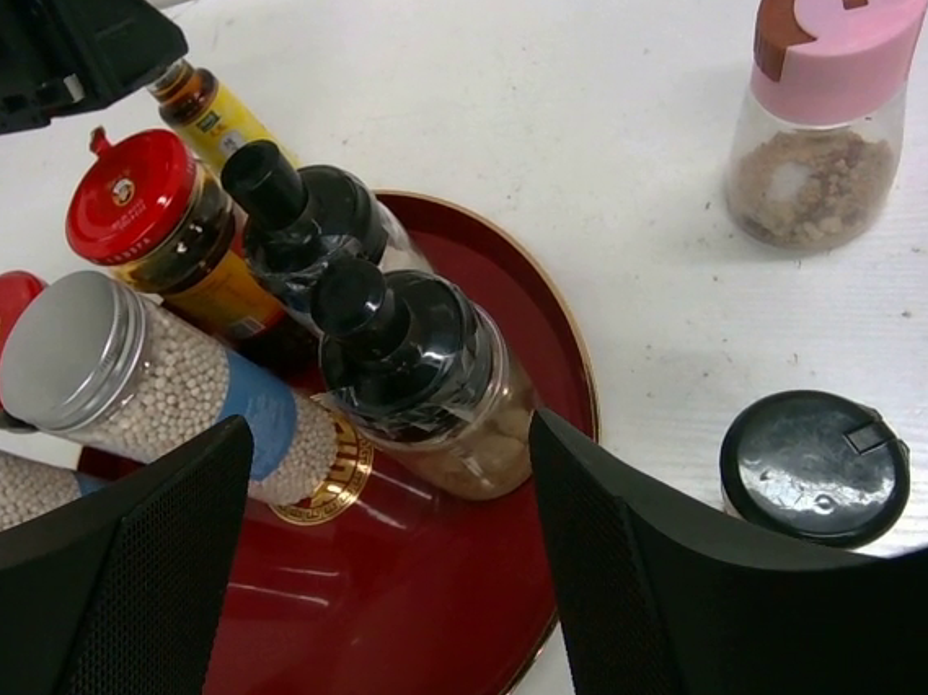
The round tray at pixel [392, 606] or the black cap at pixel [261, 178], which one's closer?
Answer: The black cap
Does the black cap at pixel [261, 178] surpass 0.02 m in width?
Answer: Yes
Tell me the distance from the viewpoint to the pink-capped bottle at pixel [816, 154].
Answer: Around 23.4 cm
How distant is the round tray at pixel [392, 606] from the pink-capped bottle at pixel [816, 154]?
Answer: Around 25.3 cm
